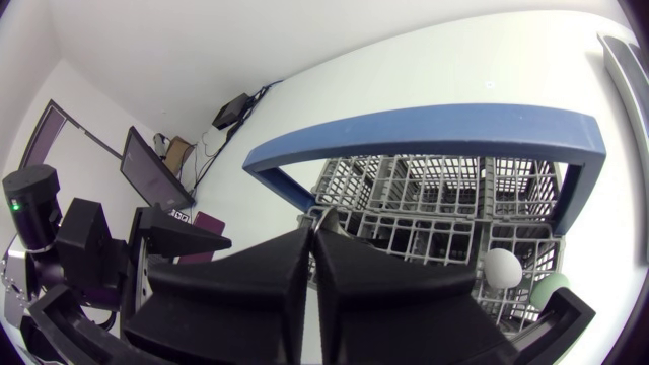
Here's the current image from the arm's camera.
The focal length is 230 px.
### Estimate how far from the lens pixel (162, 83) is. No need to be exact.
Approx. 113 centimetres.

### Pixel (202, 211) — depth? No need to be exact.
Approx. 72 centimetres.

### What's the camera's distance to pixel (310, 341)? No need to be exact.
Approx. 26 centimetres.

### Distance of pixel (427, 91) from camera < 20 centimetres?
No.

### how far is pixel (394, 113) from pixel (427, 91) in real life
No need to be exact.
Approx. 35 centimetres.

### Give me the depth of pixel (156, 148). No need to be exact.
Approx. 105 centimetres.

